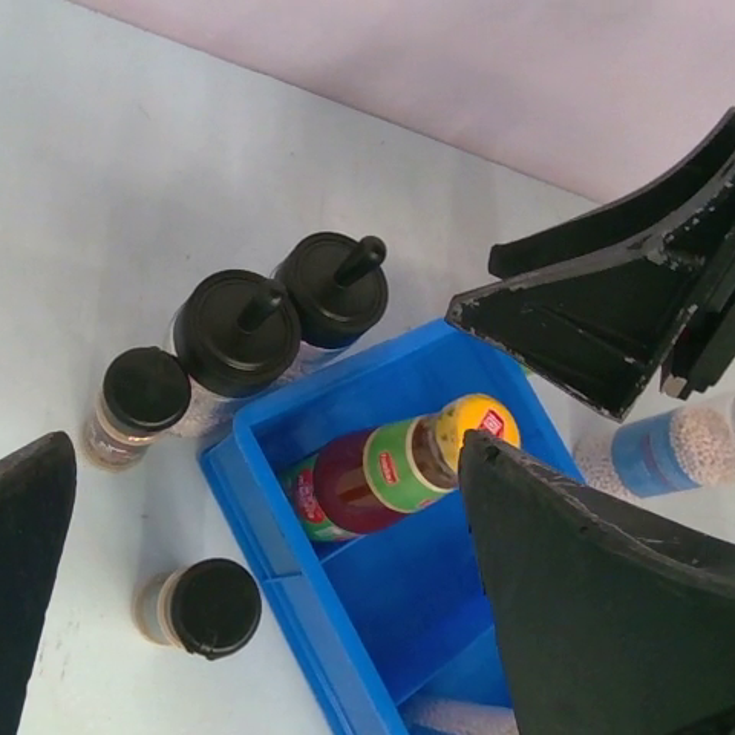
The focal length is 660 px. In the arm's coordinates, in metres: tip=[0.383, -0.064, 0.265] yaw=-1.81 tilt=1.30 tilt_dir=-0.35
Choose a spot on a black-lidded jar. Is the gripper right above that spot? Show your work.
Black-lidded jar: pixel (329, 274)
Spot straight below the gripper: (98, 563)
Gap right in the image ~ 0.093 m
Gap up in the image ~ 0.144 m
Image right, in the arm's axes = (cos(yaw), sin(yaw)) = (cos(-1.81), sin(-1.81)) = (-0.237, -0.972)
Image up, in the arm's axes = (-sin(yaw), cos(yaw)) = (0.972, -0.237)
Move = gap right * image right + gap up * image up = 0.093 * (-0.237, -0.972) + 0.144 * (0.972, -0.237) = (0.118, -0.125) m
New position = tip + move = (0.383, -0.064) + (0.118, -0.125) = (0.501, -0.189) m
Length of the move = sqrt(0.118**2 + (-0.125)**2) = 0.172 m
Lined up (within 0.02 m)? 0.172 >= 0.02, so no
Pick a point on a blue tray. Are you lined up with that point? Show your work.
Blue tray: pixel (380, 605)
Spot straight below the gripper: (98, 563)
Gap right in the image ~ 0.178 m
Gap up in the image ~ -0.019 m
Image right, in the arm's axes = (cos(yaw), sin(yaw)) = (cos(-1.81), sin(-1.81)) = (-0.237, -0.972)
Image up, in the arm's axes = (-sin(yaw), cos(yaw)) = (0.972, -0.237)
Move = gap right * image right + gap up * image up = 0.178 * (-0.237, -0.972) + (-0.019) * (0.972, -0.237) = (-0.061, -0.169) m
New position = tip + move = (0.383, -0.064) + (-0.061, -0.169) = (0.322, -0.233) m
Length of the move = sqrt((-0.061)**2 + (-0.169)**2) = 0.180 m
Lined up (within 0.02 m)? 0.180 >= 0.02, so no
